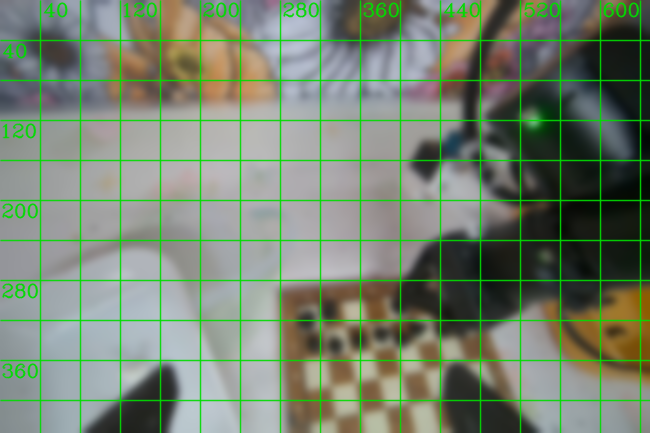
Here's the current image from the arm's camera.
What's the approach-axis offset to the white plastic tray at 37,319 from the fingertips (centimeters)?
13.3 centimetres
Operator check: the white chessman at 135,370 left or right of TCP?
left
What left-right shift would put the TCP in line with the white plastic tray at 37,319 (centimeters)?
25.3 centimetres to the left
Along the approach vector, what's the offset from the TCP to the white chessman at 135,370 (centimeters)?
11.4 centimetres
